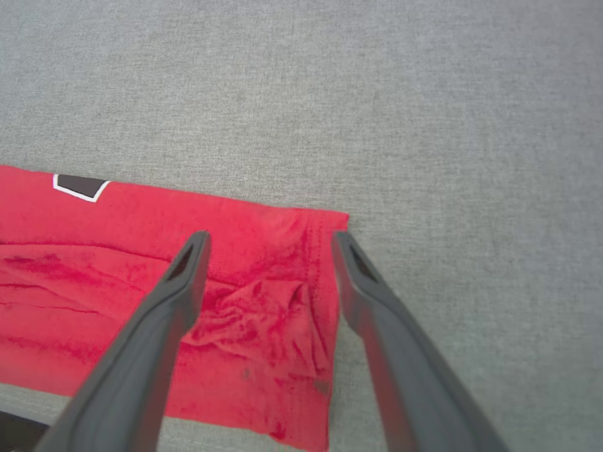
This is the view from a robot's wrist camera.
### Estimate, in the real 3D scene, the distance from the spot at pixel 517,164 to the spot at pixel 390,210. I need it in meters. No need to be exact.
0.07

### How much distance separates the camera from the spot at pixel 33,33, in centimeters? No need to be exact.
23

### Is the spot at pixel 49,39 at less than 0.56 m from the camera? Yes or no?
yes

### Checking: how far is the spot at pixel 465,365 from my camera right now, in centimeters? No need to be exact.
15

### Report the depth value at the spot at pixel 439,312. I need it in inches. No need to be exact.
6

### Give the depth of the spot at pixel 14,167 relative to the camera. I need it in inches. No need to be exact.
7

